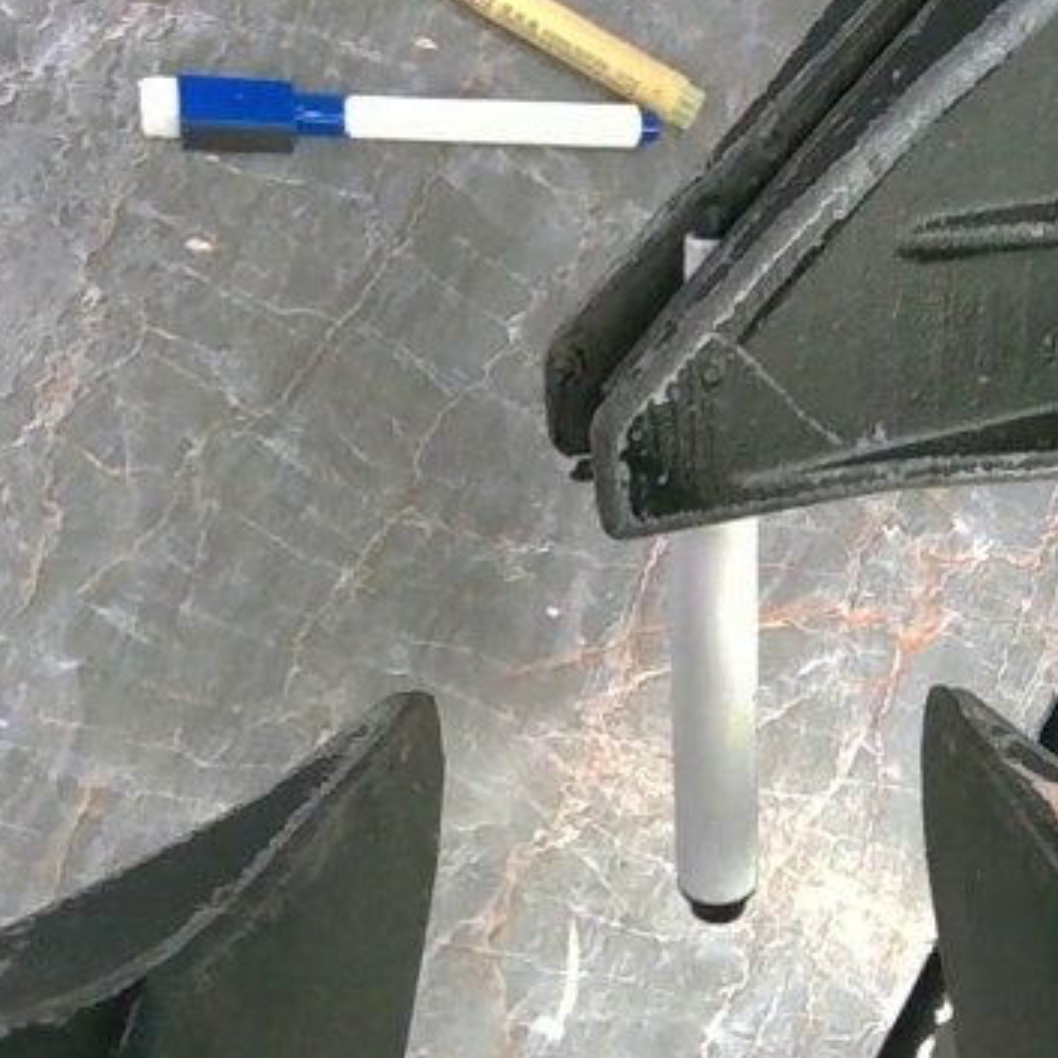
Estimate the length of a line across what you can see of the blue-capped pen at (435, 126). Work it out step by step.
True size: about 11.5 cm
Endpoints: (137, 107), (655, 140)
Size in the image = sqrt((655 - 137)^2 + (140 - 107)^2) = 519 px
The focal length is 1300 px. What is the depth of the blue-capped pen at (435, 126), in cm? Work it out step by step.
Distance = focal length * true size / size in the image = 1300 * 11.5 / 519 = 28.8 cm
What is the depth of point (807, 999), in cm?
28.9
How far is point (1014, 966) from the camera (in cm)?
10.2
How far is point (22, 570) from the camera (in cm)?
25.2
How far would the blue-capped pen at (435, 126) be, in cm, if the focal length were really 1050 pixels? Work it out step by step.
Distance = focal length * true size / size in the image = 1050 * 11.5 / 519 = 23.3 cm
